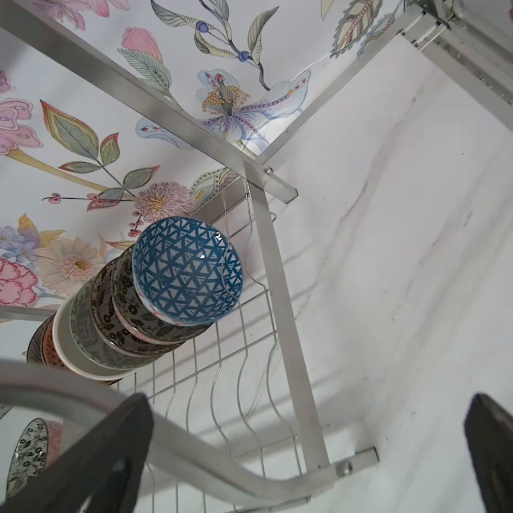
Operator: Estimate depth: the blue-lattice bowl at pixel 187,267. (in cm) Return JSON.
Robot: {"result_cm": 35}
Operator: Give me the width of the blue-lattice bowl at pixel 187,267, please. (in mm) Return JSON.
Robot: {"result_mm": 113}
